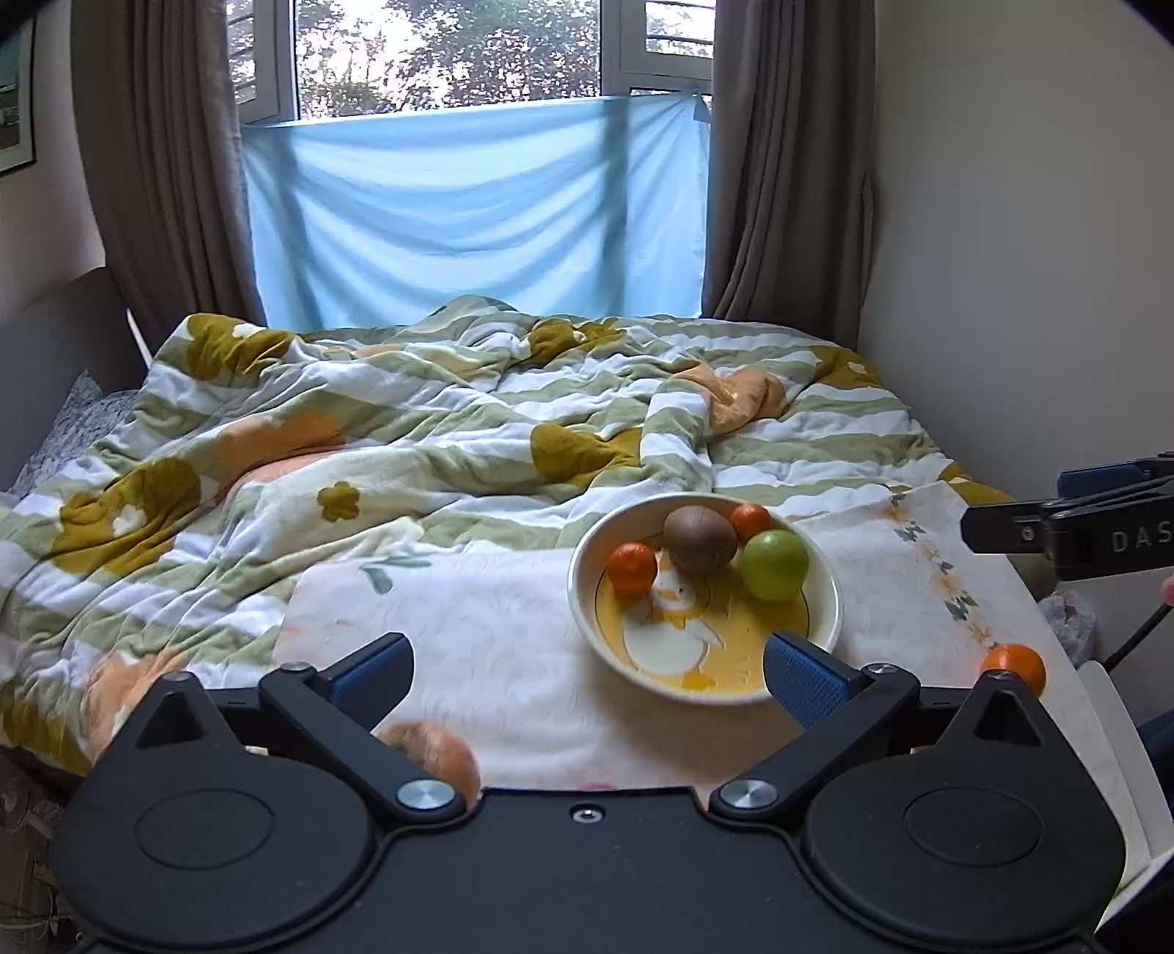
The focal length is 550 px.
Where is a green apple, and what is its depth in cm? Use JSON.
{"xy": [776, 561], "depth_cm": 36.7}
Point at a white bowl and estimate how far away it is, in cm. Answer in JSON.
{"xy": [637, 521], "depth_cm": 43.6}
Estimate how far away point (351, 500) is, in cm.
72.6
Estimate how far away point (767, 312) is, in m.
1.395
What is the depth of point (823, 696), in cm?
10.4
